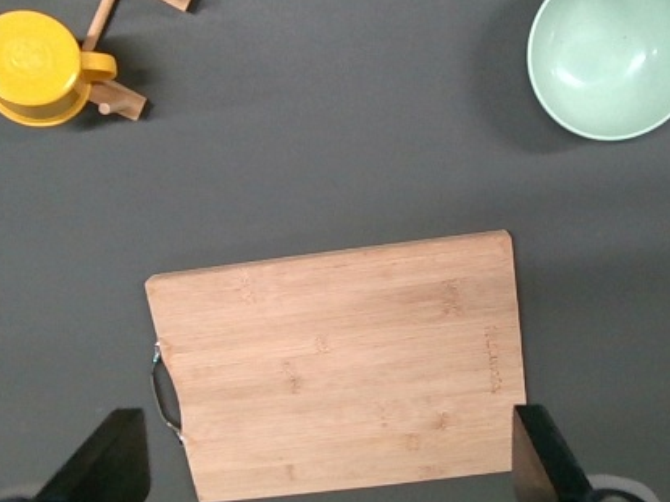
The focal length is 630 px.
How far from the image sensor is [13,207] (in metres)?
0.581

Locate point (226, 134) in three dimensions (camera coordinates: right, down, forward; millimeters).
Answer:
(-94, -102, 547)

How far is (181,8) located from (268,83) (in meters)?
0.091

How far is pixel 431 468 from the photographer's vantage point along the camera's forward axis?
618mm

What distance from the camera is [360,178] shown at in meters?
0.550

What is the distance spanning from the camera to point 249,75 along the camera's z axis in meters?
0.530

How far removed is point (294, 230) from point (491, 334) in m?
0.203

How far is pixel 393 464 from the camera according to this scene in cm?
61.9

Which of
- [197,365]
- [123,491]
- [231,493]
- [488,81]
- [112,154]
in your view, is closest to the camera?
[123,491]

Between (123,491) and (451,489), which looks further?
(451,489)

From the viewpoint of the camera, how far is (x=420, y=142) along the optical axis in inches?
21.13

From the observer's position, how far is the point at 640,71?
1.604ft

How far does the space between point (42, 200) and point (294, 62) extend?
262 millimetres

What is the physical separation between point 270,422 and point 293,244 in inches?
6.92

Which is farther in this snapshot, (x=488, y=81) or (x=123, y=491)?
(x=488, y=81)

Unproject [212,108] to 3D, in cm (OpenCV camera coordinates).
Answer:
(-10.6, -12.3, 54.2)

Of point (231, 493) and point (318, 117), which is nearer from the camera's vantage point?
point (318, 117)

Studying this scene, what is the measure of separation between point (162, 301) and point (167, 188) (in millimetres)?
103

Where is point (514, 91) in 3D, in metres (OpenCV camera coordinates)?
(0.153, -0.136, 0.517)

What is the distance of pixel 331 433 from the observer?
613mm

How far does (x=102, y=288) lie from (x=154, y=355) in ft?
0.265

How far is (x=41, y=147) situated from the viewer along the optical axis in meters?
0.563

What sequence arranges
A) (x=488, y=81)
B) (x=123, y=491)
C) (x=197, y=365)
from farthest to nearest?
(x=197, y=365)
(x=488, y=81)
(x=123, y=491)
